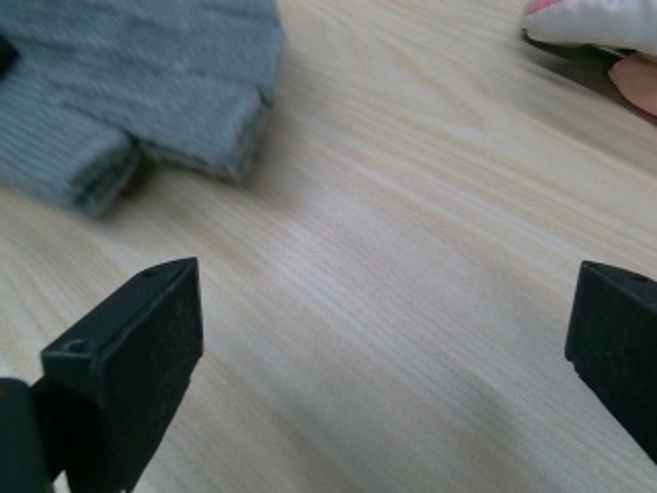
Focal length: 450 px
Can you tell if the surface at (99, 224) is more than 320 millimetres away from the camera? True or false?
false
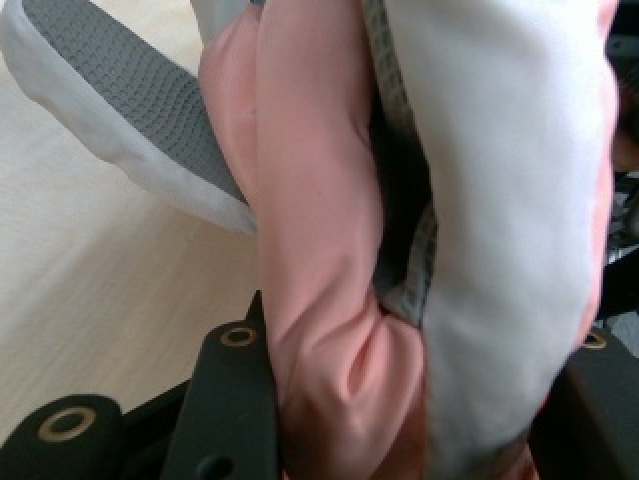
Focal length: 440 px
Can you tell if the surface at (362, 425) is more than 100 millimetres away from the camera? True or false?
false
